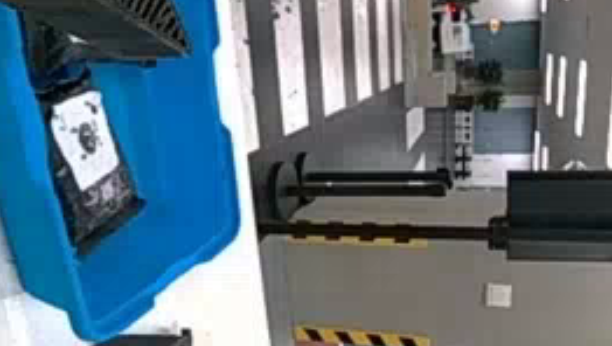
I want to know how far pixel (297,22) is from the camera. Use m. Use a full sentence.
Pixel (297,22) appears at a camera distance of 3.080 m.
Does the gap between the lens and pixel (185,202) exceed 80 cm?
Nope.
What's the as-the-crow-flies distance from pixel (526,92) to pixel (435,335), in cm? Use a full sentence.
Pixel (526,92) and pixel (435,335) sit about 878.0 cm from each other.
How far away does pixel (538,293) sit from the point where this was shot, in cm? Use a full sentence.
Pixel (538,293) lies at roughly 243.8 cm from the camera.
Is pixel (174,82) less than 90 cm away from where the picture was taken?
Yep.
